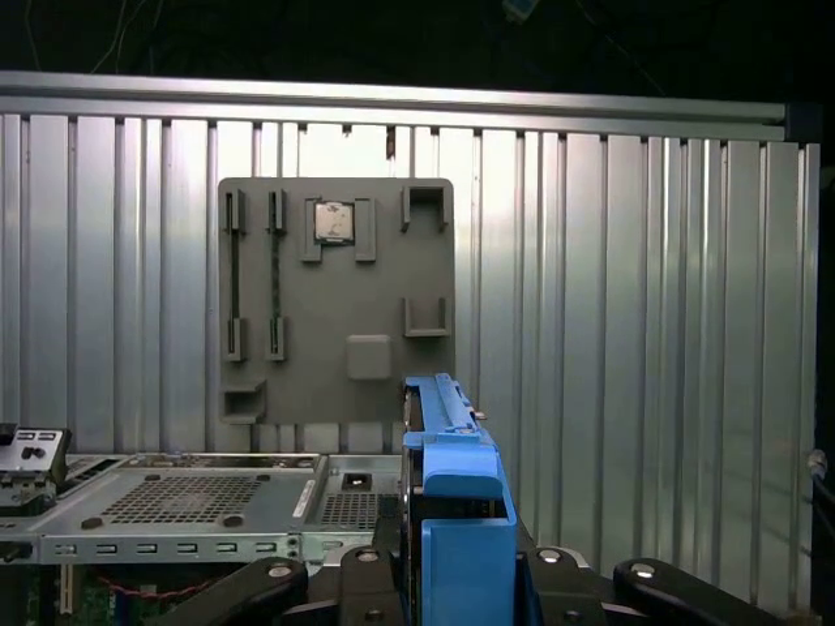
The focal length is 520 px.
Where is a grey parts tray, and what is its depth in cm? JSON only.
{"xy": [337, 266], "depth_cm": 45.3}
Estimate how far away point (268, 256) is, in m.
0.449
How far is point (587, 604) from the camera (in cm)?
8.9
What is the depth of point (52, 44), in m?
1.236
